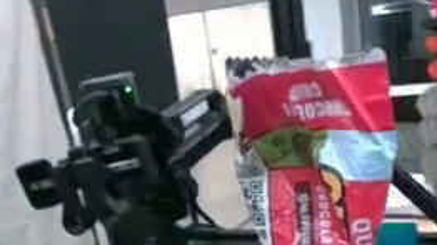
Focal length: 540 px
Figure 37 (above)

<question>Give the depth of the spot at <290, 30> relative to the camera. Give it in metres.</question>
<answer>about 0.680 m</answer>
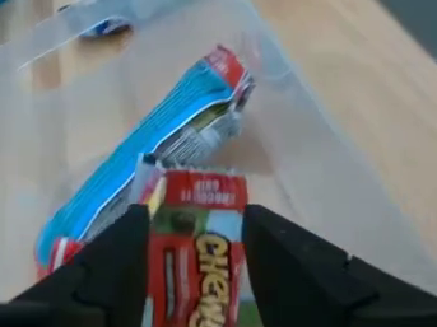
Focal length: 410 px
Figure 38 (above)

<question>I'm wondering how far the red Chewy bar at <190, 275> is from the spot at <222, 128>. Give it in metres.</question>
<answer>about 0.072 m</answer>
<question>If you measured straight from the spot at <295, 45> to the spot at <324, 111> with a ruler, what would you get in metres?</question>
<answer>about 0.045 m</answer>
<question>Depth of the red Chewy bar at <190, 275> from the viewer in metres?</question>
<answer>about 0.107 m</answer>
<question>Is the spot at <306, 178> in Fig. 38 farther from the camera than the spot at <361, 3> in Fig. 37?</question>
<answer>no</answer>
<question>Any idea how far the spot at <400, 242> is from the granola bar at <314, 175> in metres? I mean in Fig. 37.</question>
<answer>about 0.555 m</answer>
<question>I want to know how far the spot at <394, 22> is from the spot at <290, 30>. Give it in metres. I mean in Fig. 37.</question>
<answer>about 4.822 m</answer>
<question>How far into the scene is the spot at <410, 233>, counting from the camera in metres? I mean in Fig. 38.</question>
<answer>about 0.165 m</answer>
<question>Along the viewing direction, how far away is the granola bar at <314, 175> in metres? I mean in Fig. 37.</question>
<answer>about 0.100 m</answer>
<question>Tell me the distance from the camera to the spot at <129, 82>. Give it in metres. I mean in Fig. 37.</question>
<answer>about 0.762 m</answer>
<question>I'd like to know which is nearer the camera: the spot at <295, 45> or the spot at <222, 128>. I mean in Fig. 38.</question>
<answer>the spot at <222, 128></answer>
